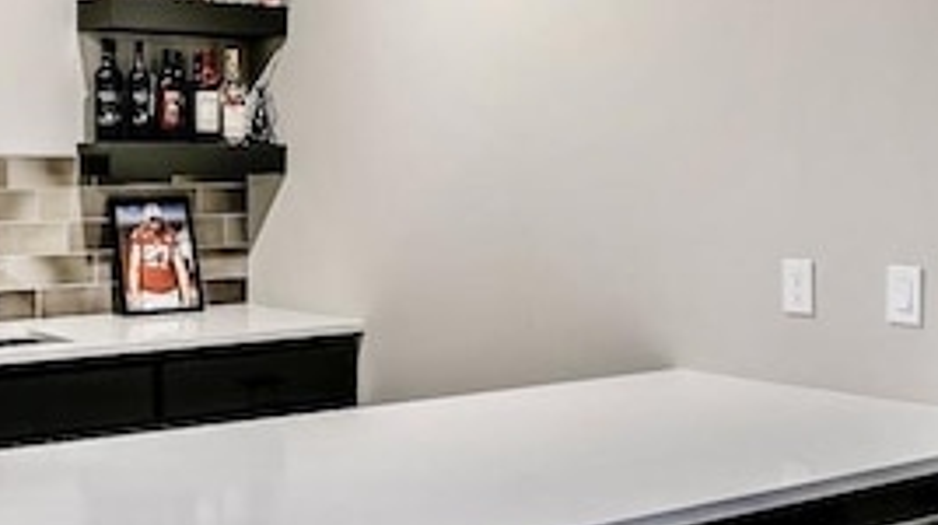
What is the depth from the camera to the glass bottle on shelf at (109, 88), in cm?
461.7
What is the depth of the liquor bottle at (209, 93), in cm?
475.0
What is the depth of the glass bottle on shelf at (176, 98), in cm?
471.3
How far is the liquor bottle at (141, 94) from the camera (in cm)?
466.8
